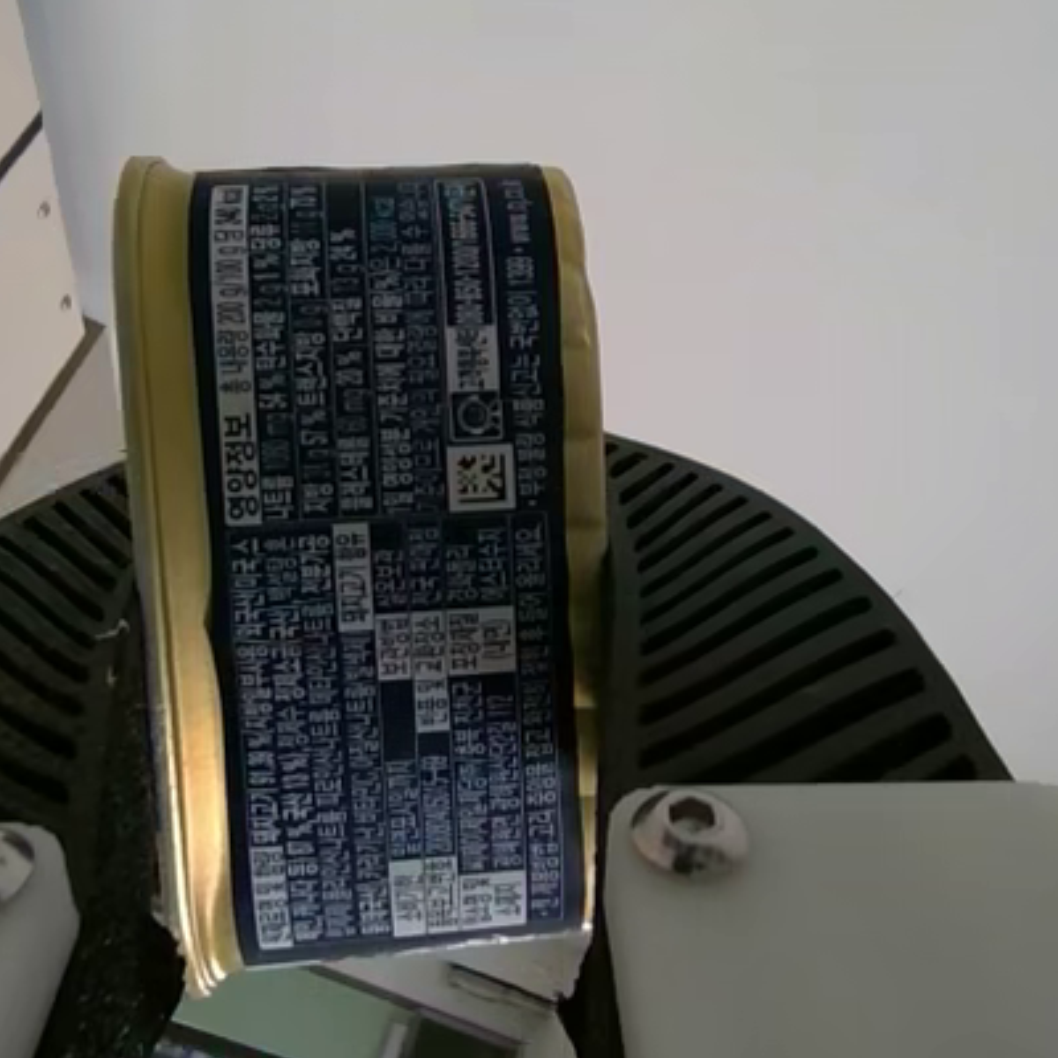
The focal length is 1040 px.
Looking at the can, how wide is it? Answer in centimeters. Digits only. 4.6
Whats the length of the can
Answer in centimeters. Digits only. 8.1
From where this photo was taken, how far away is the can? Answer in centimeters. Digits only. 10.3
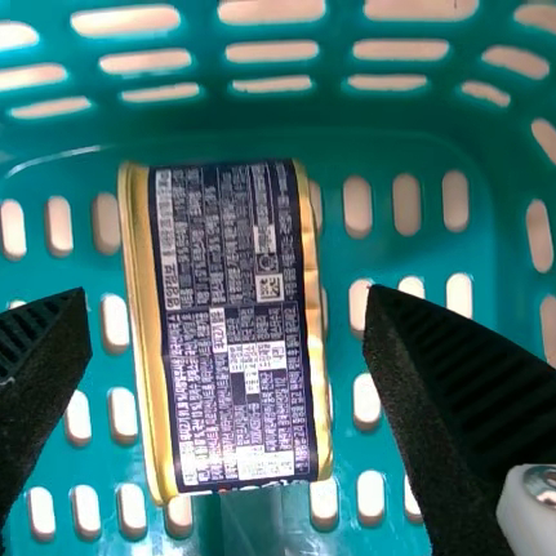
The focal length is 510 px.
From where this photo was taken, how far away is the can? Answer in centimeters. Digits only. 14.1
